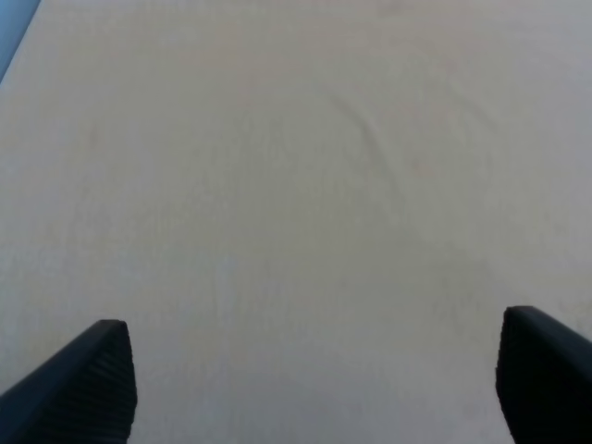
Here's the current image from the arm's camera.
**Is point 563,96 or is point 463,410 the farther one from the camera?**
Point 563,96

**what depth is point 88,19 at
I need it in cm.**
About 53.5 cm

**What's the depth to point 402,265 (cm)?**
About 40.8 cm

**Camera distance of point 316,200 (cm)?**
About 43.6 cm

